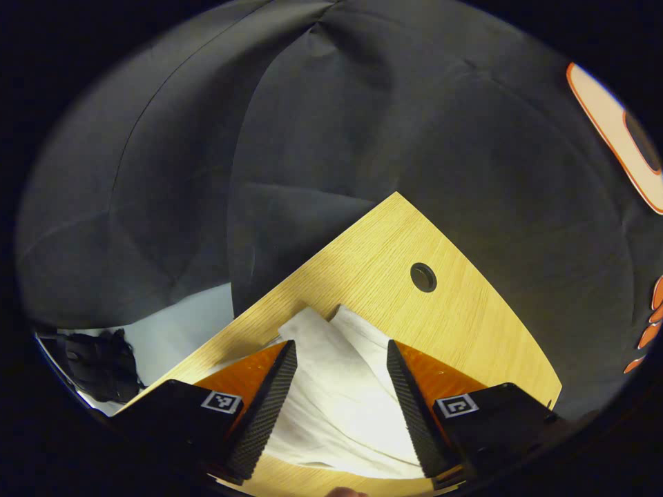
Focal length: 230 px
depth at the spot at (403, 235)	14.3 inches
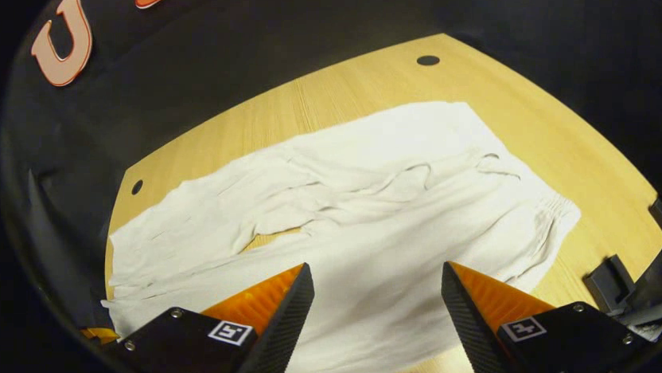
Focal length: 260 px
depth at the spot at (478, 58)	18.7 inches
